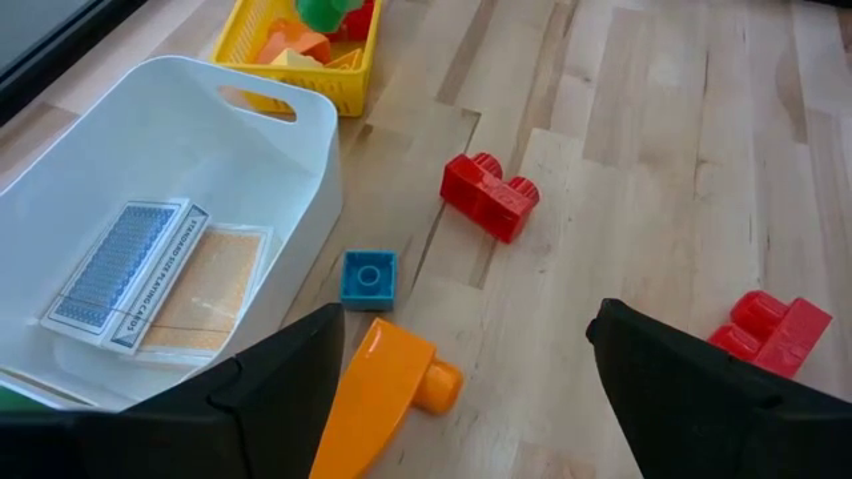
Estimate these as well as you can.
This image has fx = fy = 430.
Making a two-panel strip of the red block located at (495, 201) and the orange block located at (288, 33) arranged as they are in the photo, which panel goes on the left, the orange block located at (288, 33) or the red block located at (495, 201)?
The orange block.
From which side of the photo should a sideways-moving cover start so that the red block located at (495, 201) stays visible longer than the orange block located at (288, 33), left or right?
Left.
